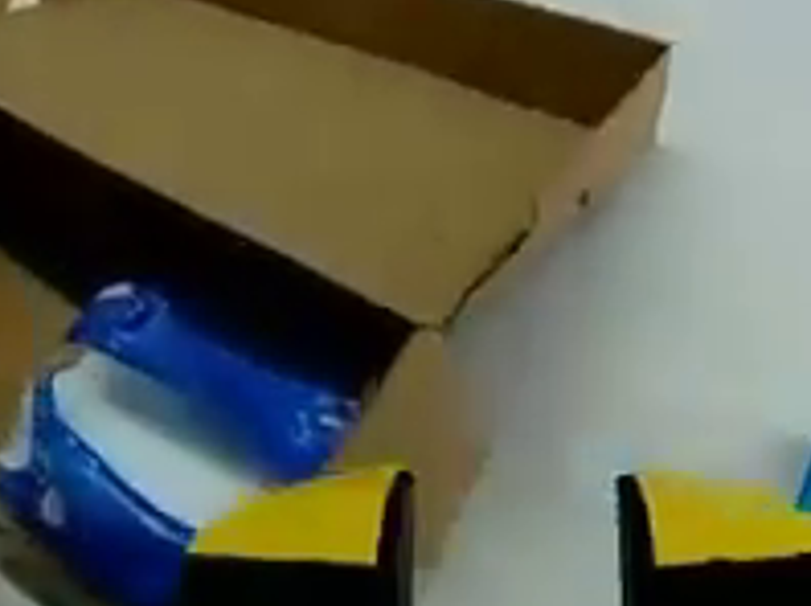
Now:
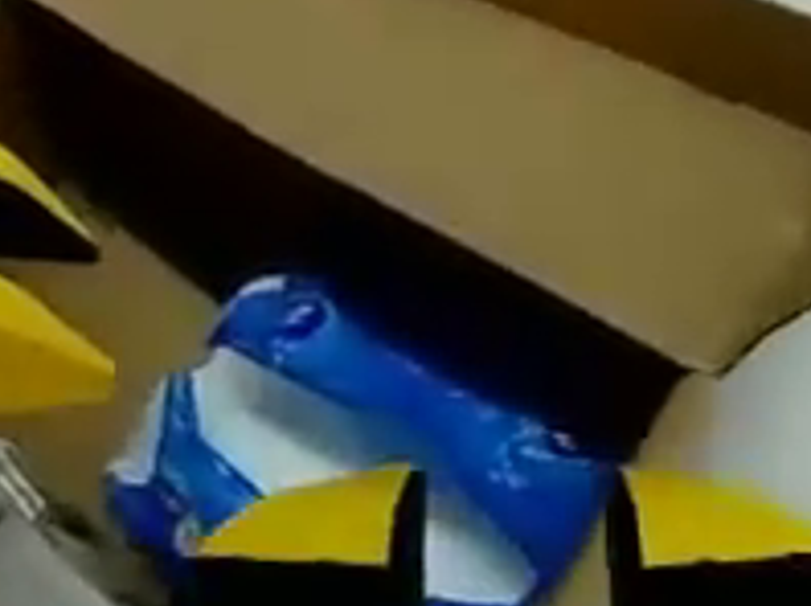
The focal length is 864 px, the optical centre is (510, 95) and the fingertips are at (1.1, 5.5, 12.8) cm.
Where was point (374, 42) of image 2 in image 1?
[210, 80]
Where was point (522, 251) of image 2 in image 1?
[305, 244]
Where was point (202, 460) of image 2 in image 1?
[59, 438]
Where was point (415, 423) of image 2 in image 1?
[232, 401]
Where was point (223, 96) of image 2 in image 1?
[81, 136]
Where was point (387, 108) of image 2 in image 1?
[208, 133]
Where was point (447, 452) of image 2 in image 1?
[259, 425]
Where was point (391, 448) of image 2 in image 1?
[214, 424]
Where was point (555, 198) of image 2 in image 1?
[334, 195]
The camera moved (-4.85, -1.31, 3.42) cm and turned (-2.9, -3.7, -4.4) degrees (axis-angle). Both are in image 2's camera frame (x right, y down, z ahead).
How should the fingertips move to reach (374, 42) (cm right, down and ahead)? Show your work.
Same point in image 1: (210, 80)
Lens distortion: too large to triangulate
Depth by eye ≈ 29.8 cm
Right of the camera = (x - centre x) × depth / focal length = (374 - 510) × 29.8 / 864 = -4.7 cm
Down from the camera = (y - centre y) × depth / focal length = (42 - 95) × 29.8 / 864 = -1.8 cm
From the fingertips = (right, down, depth) - fingertips = (-4.7, -1.8, 29.8) - (1.1, 5.5, 12.8) = (-5.8, -7.3, 17.0) cm
Is that point where the fingertips would close? no
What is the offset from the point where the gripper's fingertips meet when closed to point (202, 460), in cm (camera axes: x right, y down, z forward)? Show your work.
Same point in image 1: (59, 438)
Lens distortion: too large to triangulate
Depth by eye ≈ 20.0 cm
Right of the camera ≈ -8.0 cm
Down from the camera ≈ 9.5 cm
From the fingertips = (right, down, depth) - fingertips = (-8.0, 9.5, 20.0) - (1.1, 5.5, 12.8) = (-9.1, 4.0, 7.2) cm
Is that point where the fingertips would close? no
